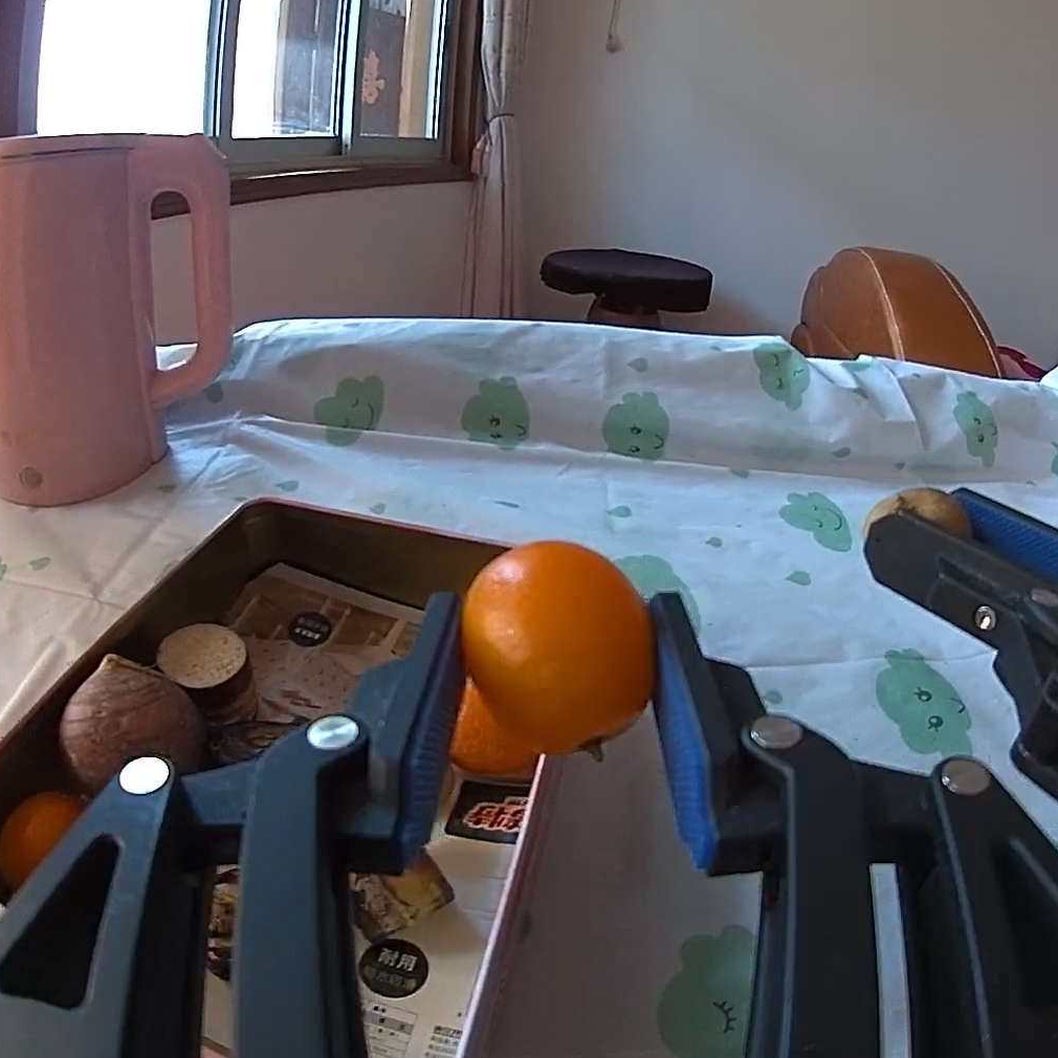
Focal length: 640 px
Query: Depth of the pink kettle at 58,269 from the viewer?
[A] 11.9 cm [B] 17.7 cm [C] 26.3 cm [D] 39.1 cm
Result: C
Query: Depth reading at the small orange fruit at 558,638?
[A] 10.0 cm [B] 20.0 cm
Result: A
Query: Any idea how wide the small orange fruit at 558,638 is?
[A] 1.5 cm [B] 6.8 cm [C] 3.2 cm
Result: C
